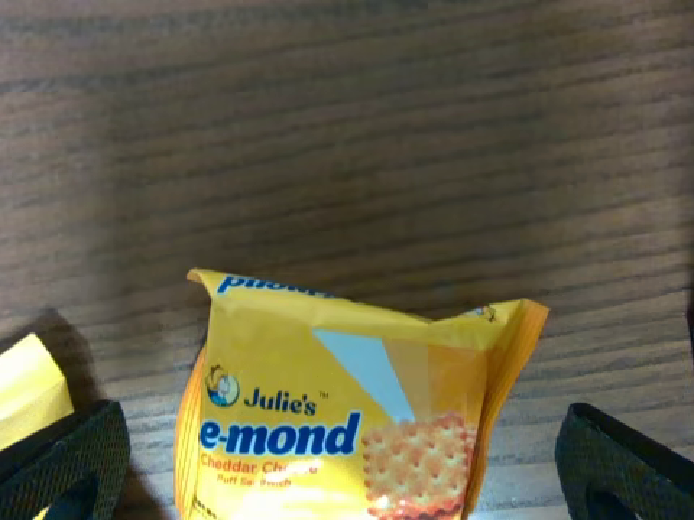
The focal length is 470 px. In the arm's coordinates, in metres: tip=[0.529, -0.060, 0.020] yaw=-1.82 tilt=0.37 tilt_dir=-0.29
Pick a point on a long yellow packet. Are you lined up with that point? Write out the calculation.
Long yellow packet: pixel (346, 392)
Spot straight below the gripper: (334, 424)
Gap right in the image ≈ 0.002 m
Gap up in the image ≈ 0.007 m
Image right, in the arm's axes = (cos(yaw), sin(yaw)) = (cos(-1.82), sin(-1.82)) = (-0.247, -0.969)
Image up, in the arm's axes = (-sin(yaw), cos(yaw)) = (0.969, -0.247)
Move = gap right × image right + gap up × image up = 0.002 × (-0.247, -0.969) + 0.007 × (0.969, -0.247) = (0.006, -0.004) m
Target = tip + move = (0.529, -0.060) + (0.006, -0.004) = (0.535, -0.064) m
Distance to move = √(0.006² + (-0.004)²) = 0.007 m
Lined up (within 0.02 m)? 0.007 < 0.02, so yes
